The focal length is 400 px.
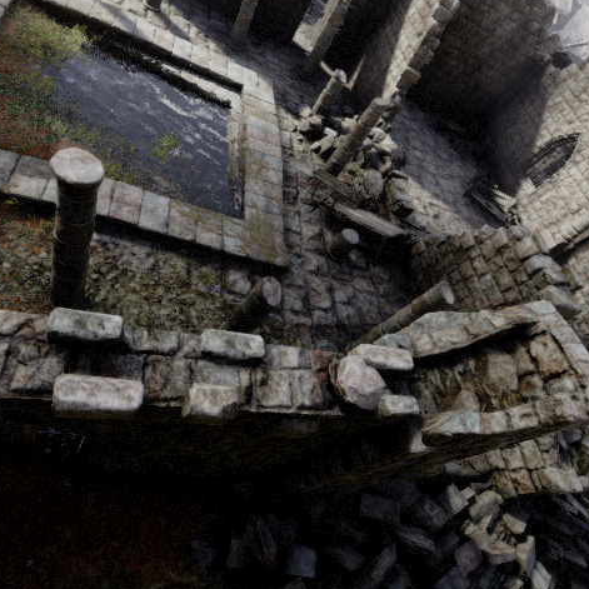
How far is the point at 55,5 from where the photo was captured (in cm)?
1206

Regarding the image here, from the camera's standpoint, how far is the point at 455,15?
62.2ft

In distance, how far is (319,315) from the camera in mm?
10964

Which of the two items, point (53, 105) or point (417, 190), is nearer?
point (53, 105)

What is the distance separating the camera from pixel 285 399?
3.94 m

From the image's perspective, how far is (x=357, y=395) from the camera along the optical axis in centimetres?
408

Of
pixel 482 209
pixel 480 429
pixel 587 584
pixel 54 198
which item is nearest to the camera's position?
pixel 480 429

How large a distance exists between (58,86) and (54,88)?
208 mm

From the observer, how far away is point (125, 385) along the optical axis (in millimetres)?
3098

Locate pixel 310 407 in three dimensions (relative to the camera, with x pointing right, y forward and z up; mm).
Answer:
(155, 4020, -1105)

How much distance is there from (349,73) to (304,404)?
20.4m

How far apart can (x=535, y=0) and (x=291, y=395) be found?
29.0m

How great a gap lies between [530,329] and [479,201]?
16330 millimetres

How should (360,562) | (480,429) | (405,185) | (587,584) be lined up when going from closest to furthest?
(480,429) → (360,562) → (587,584) → (405,185)

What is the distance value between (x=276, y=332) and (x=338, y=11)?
1381 centimetres

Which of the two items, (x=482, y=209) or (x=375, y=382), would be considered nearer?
(x=375, y=382)

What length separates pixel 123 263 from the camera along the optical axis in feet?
29.0

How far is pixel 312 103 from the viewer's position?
17149 mm

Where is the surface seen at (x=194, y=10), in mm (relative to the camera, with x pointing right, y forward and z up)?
(-4386, 16746, 12424)

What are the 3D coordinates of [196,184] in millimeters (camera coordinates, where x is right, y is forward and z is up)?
(-2908, 11642, 3276)

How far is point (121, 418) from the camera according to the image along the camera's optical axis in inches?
129

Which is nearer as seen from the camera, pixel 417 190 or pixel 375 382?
pixel 375 382

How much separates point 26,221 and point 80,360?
21.8ft
